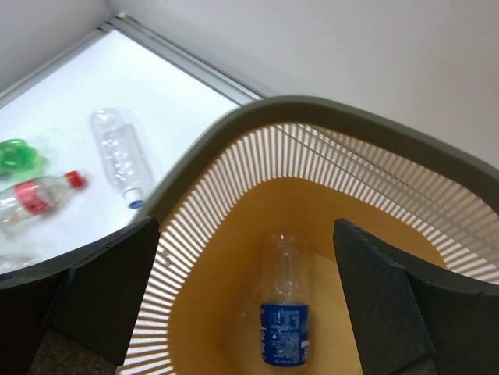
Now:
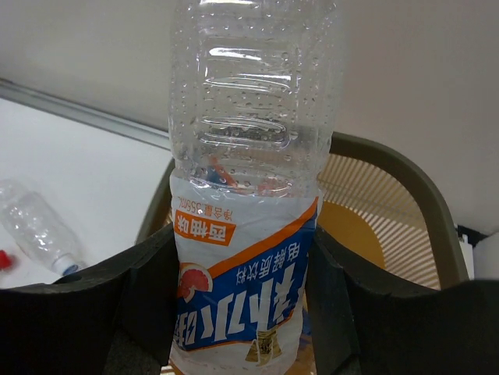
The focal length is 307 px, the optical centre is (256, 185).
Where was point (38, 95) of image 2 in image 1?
[154, 37]
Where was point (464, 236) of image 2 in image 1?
out of view
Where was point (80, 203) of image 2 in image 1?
[161, 145]
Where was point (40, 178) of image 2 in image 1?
[135, 114]
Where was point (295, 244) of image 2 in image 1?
moved
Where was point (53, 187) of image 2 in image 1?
[143, 125]
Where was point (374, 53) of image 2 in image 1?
out of view
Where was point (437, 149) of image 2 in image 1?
out of view
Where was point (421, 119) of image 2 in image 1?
out of view
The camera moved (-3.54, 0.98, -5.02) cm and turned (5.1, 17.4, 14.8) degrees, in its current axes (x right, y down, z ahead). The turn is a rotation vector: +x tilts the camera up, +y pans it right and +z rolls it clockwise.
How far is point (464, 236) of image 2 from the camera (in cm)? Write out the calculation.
Match in image 1: out of view, so can't triangulate
Estimated depth ≈ 61.7 cm
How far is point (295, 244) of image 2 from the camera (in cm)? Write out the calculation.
Match in image 1: it moved, so can't triangulate
Estimated depth ≈ 11.4 cm
